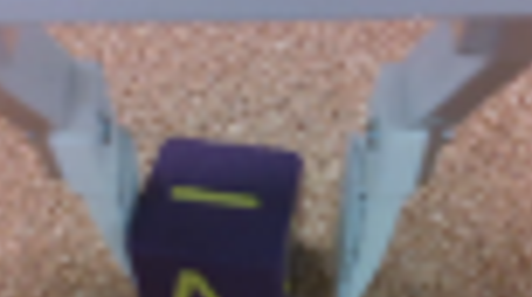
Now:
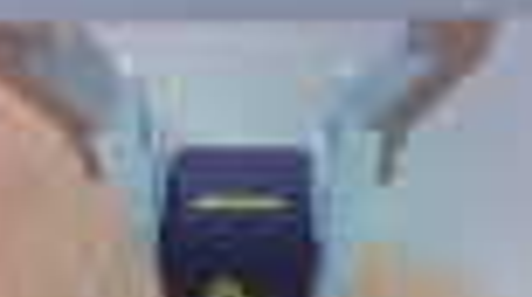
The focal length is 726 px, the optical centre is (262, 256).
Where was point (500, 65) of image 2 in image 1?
out of view
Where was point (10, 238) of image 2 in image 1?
out of view
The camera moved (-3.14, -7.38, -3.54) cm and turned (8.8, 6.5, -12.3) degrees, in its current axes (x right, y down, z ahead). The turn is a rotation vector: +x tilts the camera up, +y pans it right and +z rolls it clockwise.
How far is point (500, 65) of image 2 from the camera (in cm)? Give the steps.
In image 1: out of view, so can't triangulate
Estimated depth ~ 33.2 cm
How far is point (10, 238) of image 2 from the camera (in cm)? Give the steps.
In image 1: out of view, so can't triangulate
Estimated depth ~ 30.3 cm
